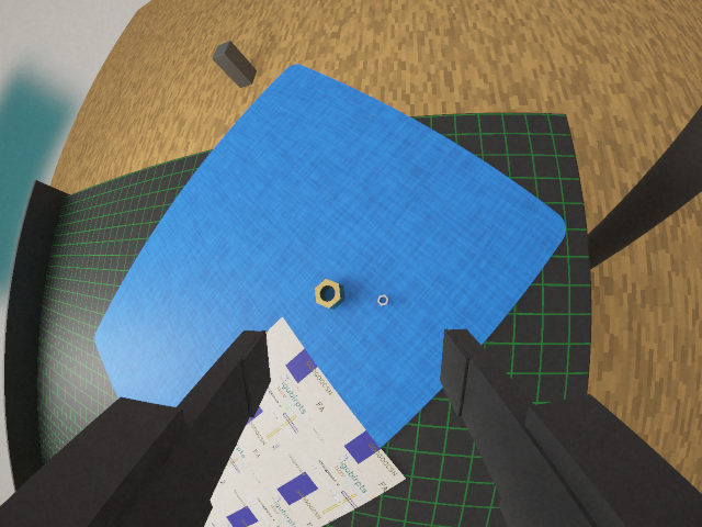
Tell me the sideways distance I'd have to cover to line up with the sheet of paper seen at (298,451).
Probably 5.8 cm left.
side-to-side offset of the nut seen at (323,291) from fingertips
Approximately 3.2 cm left.
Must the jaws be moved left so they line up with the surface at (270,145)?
yes
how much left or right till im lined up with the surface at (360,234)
Probably 0.6 cm right.
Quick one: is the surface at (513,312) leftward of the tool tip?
no
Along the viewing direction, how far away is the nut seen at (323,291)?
It's roughly 33.5 cm from the lens.
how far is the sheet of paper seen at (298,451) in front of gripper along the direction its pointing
Still 15.9 cm.
